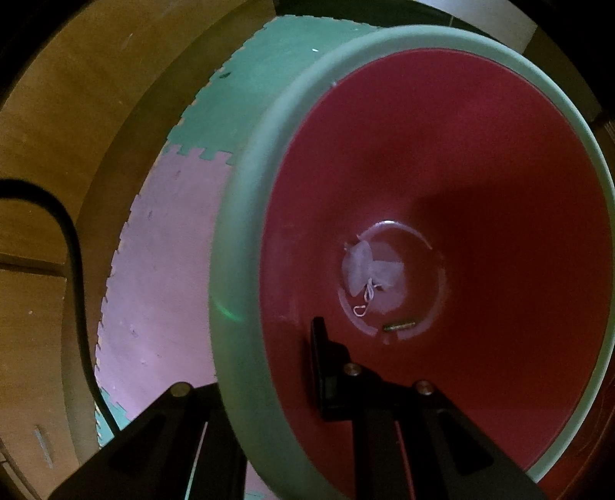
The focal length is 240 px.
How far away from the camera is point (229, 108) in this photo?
0.358m

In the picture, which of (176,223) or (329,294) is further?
(176,223)

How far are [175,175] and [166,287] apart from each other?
0.192m

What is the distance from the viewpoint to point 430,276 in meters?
0.257

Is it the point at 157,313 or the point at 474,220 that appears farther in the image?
the point at 157,313

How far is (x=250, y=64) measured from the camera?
14.60 inches

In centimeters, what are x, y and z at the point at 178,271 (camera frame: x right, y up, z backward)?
(-18.2, -1.2, -33.3)

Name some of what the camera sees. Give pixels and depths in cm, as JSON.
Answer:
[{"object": "small stick", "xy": [399, 327], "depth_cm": 25.6}]

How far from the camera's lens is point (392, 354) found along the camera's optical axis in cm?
24.6

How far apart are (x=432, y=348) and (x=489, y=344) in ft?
0.249

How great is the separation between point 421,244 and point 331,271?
0.388 ft

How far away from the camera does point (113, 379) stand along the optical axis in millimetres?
335

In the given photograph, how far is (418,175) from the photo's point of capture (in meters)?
0.184

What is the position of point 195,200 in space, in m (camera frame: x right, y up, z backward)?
(-0.160, 0.100, -0.342)

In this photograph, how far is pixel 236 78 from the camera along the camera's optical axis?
0.369 m

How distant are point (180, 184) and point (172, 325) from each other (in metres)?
0.233

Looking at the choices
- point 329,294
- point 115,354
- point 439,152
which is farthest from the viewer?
point 115,354

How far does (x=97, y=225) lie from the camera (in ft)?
0.951
